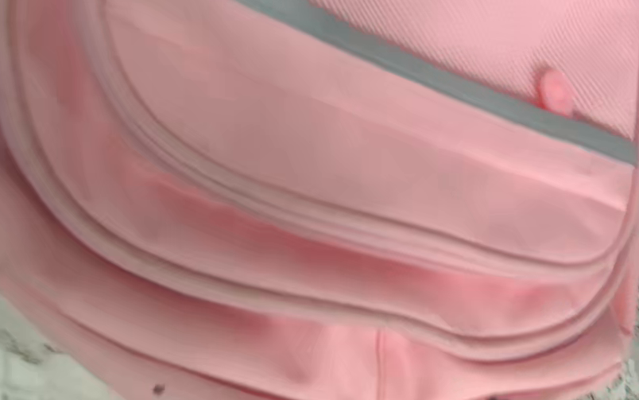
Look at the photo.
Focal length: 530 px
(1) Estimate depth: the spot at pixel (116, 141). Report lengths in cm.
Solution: It's about 13.9 centimetres away.
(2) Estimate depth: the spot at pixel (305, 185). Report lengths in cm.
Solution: It's about 15.5 centimetres away.
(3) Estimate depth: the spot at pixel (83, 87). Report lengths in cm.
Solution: It's about 13.5 centimetres away.
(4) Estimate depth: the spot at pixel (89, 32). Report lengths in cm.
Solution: It's about 12.8 centimetres away.
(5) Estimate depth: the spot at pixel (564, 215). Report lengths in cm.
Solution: It's about 19.7 centimetres away.
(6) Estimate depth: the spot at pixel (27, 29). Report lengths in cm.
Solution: It's about 13.3 centimetres away.
